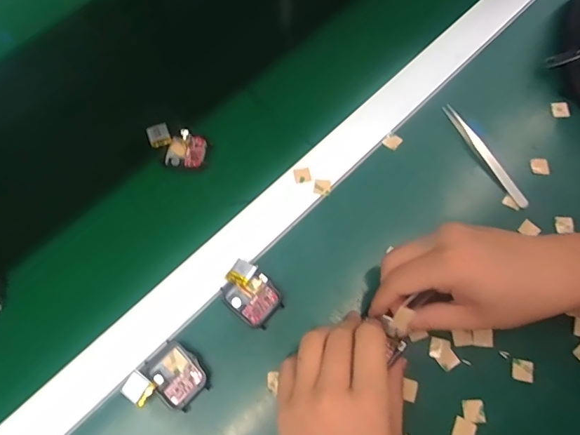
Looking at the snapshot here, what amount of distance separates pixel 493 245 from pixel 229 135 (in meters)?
0.885

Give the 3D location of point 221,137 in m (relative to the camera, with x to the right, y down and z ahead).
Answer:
(-0.177, -0.207, 1.077)

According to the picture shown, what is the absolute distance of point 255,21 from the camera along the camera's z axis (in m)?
0.941

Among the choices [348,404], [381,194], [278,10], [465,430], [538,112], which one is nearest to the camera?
[348,404]

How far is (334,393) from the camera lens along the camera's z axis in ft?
0.850

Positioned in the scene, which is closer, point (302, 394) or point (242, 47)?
point (302, 394)

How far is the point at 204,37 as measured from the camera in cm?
95.3

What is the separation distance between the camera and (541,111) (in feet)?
1.352

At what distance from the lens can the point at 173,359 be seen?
0.328m

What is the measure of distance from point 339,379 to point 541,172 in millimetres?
278

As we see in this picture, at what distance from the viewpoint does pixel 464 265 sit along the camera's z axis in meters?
0.272

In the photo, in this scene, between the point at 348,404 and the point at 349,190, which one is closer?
the point at 348,404

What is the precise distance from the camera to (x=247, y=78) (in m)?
1.024

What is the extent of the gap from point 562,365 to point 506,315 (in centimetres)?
10.2

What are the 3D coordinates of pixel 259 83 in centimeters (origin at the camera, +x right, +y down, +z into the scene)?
(-7.7, -33.4, 103.4)

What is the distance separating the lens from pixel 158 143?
38.4 centimetres

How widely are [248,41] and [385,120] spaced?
0.574m

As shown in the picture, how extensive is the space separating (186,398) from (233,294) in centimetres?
8.5

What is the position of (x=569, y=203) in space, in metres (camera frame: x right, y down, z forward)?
(0.255, -0.013, 0.381)

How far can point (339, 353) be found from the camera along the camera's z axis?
0.275m

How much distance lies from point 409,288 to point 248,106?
0.861m

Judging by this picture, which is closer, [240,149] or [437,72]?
[437,72]

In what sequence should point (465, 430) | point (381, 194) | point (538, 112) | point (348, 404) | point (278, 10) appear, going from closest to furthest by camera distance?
point (348, 404) < point (465, 430) < point (538, 112) < point (381, 194) < point (278, 10)
